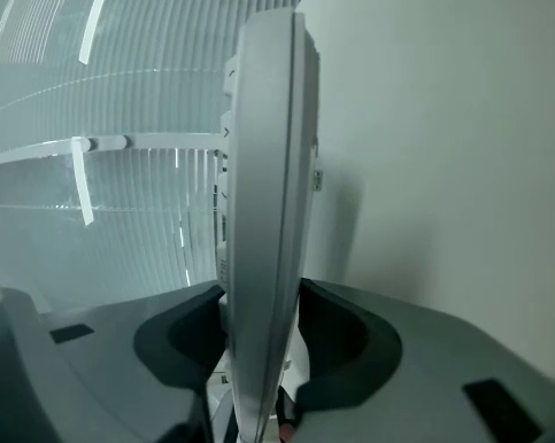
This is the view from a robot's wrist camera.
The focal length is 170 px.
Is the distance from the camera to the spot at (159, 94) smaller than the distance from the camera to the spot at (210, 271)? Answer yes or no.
Yes.
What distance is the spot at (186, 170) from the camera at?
About 14.0 inches.
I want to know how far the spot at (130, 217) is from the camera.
About 14.1 inches.
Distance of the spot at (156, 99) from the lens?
About 10.5 inches.
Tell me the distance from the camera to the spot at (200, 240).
About 17.2 inches.
